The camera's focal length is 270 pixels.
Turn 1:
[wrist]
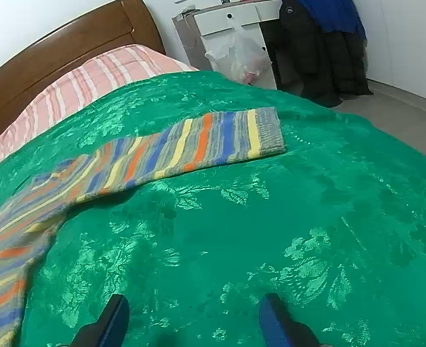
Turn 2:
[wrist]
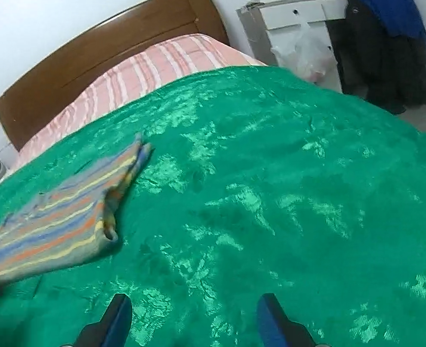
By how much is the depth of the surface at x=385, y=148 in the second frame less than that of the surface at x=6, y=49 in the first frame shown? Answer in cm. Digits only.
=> 107.9
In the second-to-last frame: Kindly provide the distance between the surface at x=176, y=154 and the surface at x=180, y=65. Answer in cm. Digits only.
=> 109.0
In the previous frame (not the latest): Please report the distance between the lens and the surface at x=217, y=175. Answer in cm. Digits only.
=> 21.8
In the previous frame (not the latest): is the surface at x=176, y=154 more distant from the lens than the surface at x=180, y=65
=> no
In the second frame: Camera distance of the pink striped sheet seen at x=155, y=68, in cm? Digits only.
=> 137.3
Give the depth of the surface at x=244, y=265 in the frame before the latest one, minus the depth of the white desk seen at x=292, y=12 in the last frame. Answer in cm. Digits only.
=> -119.2
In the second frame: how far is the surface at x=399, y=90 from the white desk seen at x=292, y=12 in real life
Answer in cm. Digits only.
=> 87.1
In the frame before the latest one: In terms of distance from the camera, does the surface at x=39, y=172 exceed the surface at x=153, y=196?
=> yes
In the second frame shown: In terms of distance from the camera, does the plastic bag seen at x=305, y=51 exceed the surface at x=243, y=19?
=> no
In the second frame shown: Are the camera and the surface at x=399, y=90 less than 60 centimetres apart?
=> no
